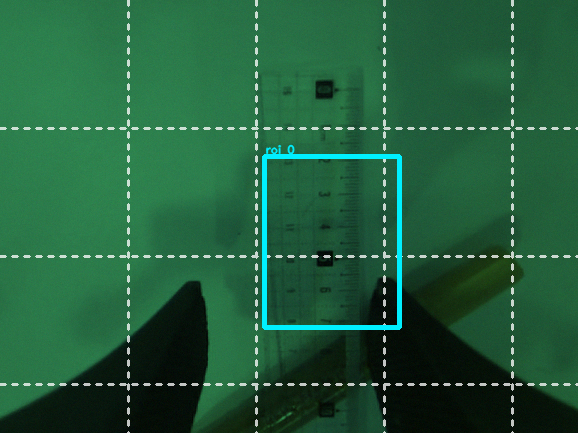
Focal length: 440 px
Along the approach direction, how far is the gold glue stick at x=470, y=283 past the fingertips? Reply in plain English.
The along-axis distance from the fingertips to the gold glue stick at x=470, y=283 works out to 1.4 cm.
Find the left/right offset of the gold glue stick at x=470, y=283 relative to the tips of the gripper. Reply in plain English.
For the fingers to line up with the gold glue stick at x=470, y=283, the hand should shift 5.7 cm to the right.
